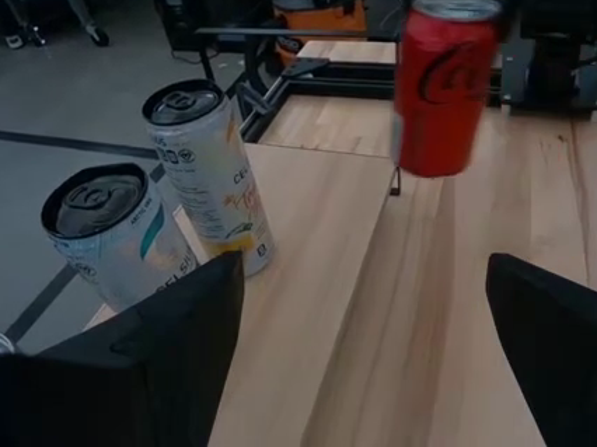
Q1. For alignment with the red can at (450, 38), how much vertical motion in the tool frame does the gripper need in inches?
A1. 2.1 up

Q2. How far is the red can laterally from where the fingertips are in inches?
A2. 2.3 right

Q3. Tell me whether the jaws would still fall short of the red can once pushed 3 inches along their axis. Reply YES or NO.
A3. YES

